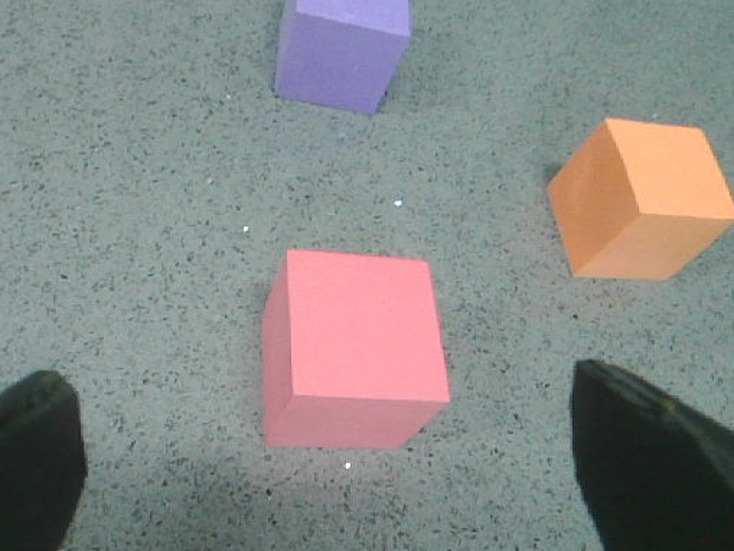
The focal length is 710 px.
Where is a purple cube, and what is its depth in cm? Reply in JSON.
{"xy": [343, 38], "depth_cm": 36.9}
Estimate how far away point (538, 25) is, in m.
0.506
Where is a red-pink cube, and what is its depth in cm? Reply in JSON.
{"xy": [354, 356], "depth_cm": 26.1}
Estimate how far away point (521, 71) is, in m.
0.473
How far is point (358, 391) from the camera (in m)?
0.254
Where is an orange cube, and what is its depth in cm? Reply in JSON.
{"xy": [642, 198], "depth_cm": 34.4}
